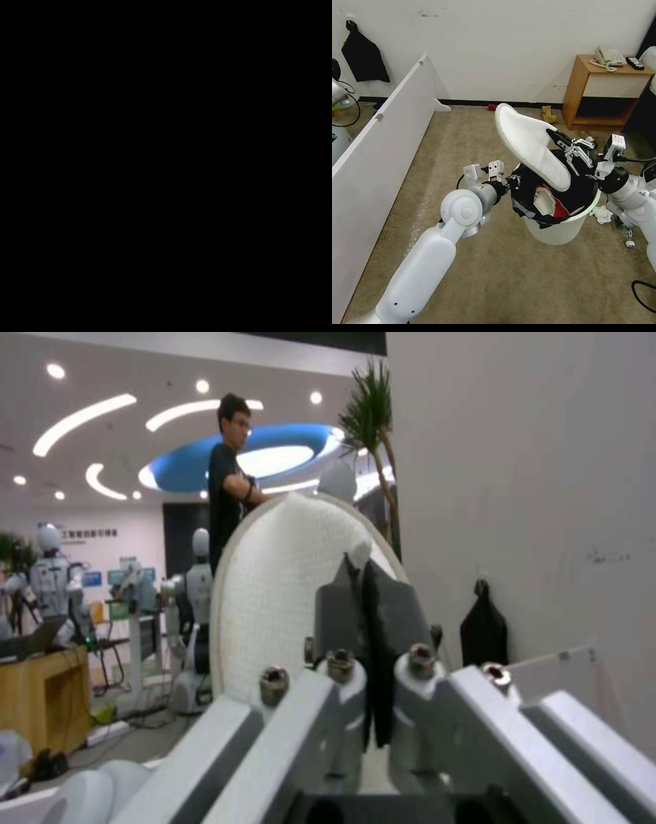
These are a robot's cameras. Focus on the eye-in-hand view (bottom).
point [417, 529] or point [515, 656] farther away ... point [417, 529]
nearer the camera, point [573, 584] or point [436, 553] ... point [573, 584]
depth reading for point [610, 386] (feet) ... 3.6
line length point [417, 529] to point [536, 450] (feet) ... 2.8
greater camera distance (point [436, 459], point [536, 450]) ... point [436, 459]
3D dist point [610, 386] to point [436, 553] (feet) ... 3.3
